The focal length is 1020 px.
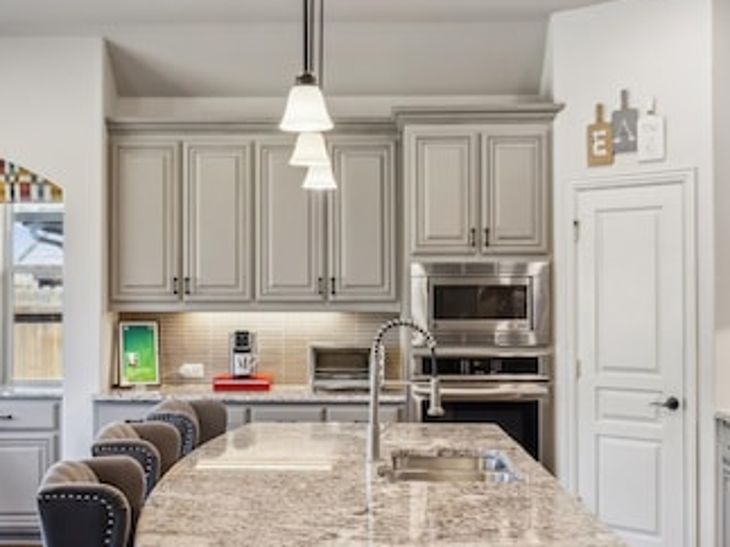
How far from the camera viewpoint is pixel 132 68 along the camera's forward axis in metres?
6.04

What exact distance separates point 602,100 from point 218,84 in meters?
2.26

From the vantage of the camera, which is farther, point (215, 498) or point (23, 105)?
point (23, 105)

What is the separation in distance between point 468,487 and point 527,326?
106 inches

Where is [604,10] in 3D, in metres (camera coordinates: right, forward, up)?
(1.24, 5.36, 1.36)

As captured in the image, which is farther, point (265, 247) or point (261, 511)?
point (265, 247)

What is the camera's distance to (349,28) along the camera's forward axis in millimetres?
5762

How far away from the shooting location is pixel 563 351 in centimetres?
551

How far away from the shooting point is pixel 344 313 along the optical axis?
611cm

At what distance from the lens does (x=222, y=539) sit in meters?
2.24

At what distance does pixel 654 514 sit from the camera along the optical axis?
512 centimetres

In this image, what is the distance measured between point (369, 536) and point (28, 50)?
14.4ft

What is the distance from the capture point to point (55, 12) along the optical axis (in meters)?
5.42

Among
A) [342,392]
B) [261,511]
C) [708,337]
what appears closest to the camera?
[261,511]

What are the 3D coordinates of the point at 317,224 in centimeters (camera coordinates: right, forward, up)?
(-28, 592, 28)

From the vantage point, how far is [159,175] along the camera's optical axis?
5.92 m

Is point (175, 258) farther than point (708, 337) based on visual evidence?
Yes

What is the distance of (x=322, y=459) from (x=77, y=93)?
10.7 ft

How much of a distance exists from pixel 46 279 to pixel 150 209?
0.86 metres

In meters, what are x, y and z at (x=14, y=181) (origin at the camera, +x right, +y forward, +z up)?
(-2.05, 5.95, 0.54)

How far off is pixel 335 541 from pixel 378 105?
14.0 ft

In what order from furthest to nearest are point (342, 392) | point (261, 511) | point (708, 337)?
point (342, 392), point (708, 337), point (261, 511)

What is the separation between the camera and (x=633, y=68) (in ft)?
17.2
